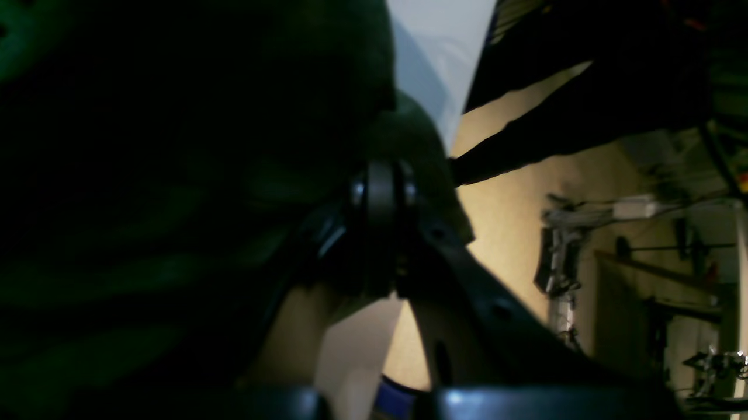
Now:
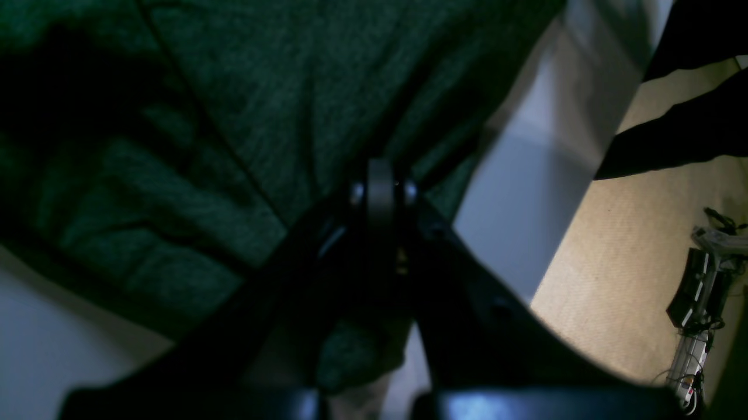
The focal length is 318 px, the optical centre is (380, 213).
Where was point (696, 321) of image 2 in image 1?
[557, 285]
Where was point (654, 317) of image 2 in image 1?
[526, 289]
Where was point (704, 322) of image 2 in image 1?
[563, 286]
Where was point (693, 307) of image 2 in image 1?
[553, 274]
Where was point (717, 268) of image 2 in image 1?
[566, 240]
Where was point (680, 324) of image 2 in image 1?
[545, 291]
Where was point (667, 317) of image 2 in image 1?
[534, 287]
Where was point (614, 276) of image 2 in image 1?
[493, 262]
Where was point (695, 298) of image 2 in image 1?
[552, 267]
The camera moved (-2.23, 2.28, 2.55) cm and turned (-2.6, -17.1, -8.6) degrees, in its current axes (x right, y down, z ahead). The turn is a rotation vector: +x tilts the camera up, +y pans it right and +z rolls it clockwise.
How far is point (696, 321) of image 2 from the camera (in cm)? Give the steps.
Match in image 1: (557, 285)
Lens distortion: small
With the camera's turn undone = (557, 285) rotated by (2.6, 17.1, 8.6) degrees = (691, 326)
Disparity in x = 691 − 696 = -5 px, too small to triangulate
Depth by eye ≈ 131.2 cm
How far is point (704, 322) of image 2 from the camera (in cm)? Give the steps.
Match in image 1: (563, 286)
Lens distortion: too large to triangulate
Depth by eye ≈ 132.2 cm
